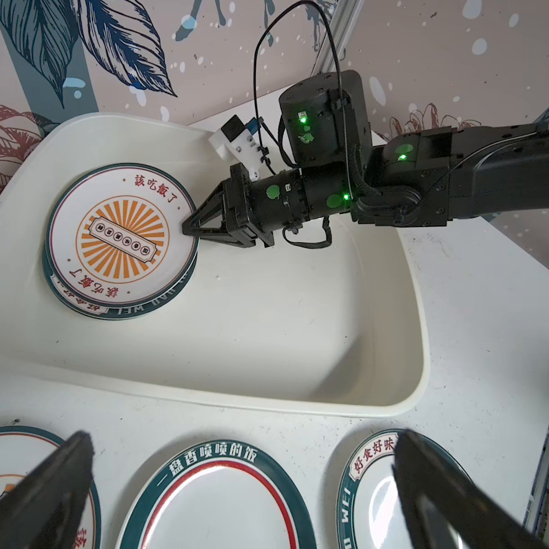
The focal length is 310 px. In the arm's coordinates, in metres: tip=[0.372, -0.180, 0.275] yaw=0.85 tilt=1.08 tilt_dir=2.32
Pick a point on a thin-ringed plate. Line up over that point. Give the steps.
Thin-ringed plate: at (221, 498)
Going straight down, the gripper lands at: (191, 480)
Error right in the picture ~ 0.031 m
Error up in the picture ~ -0.013 m
Picture right, in the arm's axes = (cos(yaw), sin(yaw)) = (cos(0.85), sin(0.85)) = (0.660, 0.751)
Picture up, in the arm's axes = (-sin(yaw), cos(yaw)) = (-0.751, 0.660)
Move = error right * picture right + error up * picture up = 0.031 * (0.660, 0.751) + (-0.013) * (-0.751, 0.660) = (0.030, 0.015) m
Target = tip + move = (0.372, -0.180) + (0.030, 0.015) = (0.402, -0.165) m
Distance to move = sqrt(0.030**2 + 0.015**2) = 0.034 m
Lined up to begin with (within 0.02 m)? 0.034 >= 0.02, so no
